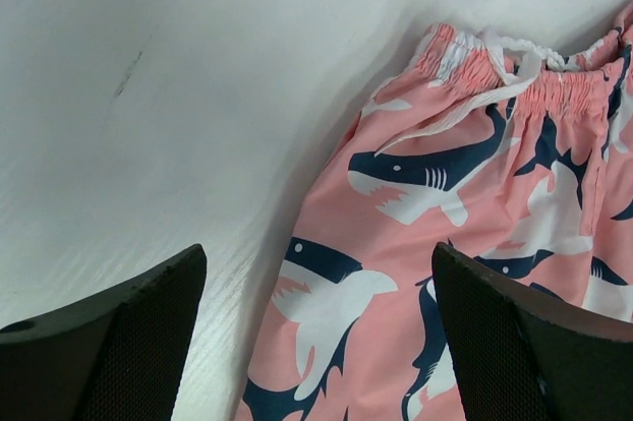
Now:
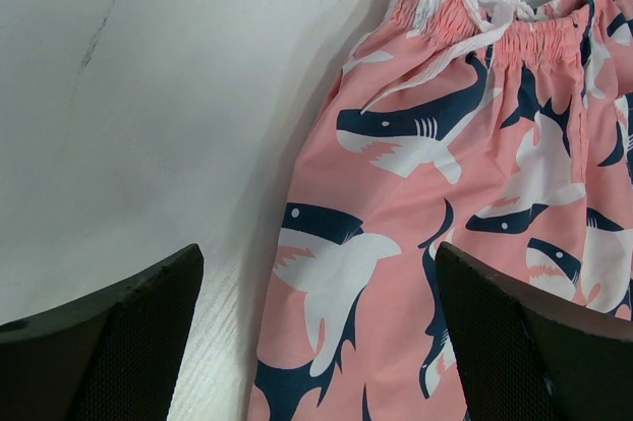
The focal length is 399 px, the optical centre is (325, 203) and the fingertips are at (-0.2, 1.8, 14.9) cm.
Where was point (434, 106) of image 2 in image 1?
[446, 157]
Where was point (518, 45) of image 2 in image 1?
[543, 94]
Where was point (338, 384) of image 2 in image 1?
[320, 408]
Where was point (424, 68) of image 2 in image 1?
[443, 117]
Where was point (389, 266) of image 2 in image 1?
[384, 300]
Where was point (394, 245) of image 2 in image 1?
[391, 282]
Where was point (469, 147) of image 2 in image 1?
[479, 194]
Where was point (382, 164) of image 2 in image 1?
[387, 210]
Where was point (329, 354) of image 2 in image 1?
[315, 379]
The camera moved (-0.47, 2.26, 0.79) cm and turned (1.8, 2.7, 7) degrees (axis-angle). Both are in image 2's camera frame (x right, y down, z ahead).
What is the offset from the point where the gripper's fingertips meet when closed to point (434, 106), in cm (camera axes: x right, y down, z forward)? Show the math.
In image 1: (446, 157)
Lens distortion: small
With the camera's turn undone = (446, 157) rotated by (-1.8, -2.7, -7) degrees = (420, 157)
Parallax in y = 157 − 106 = 51 px
Pixels from centre = 157 − 203 = -46 px
Depth = (focal length × move down − pixels from centre × move ahead) ÷ parallax = (399 × 2.26 − (-46) × 0.79) ÷ 51 = (901.74 − (-36.34)) ÷ 51 = 938.08 ÷ 51 = 18.4 cm
Right of the camera = (x − centre x) × depth ÷ focal length = (434 − 325) × 18.4 ÷ 399 = 5.0 cm
Down from the camera = (y − centre y) × depth ÷ focal length = (106 − 203) × 18.4 ÷ 399 = -4.5 cm
Offset = (right, down, depth) − fingertips = (5.0, -4.5, 18.4) − (-0.2, 1.8, 14.9) = (5.2, -6.3, 3.5) cm
Would closing now pinch that exact spot? no
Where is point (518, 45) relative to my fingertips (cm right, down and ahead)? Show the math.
In image 1: (543, 94)
Lens distortion: small
With the camera's turn undone = (543, 94) rotated by (-1.8, -2.7, -7) degrees = (504, 86)
Parallax in y = 86 − 45 = 41 px
Pixels from centre = 86 − 203 = -117 px
Depth = (focal length × move down − pixels from centre × move ahead) ÷ parallax = (399 × 2.26 − (-117) × 0.79) ÷ 41 = (901.74 − (-92.43)) ÷ 41 = 994.17 ÷ 41 = 24.2 cm
Right of the camera ≈ 11.8 cm
Down from the camera ≈ -9.7 cm
Offset = (right, down, depth) − fingertips = (11.8, -9.7, 24.2) − (-0.2, 1.8, 14.9) = (12.0, -11.5, 9.3) cm
Would closing now pinch that exact spot? no
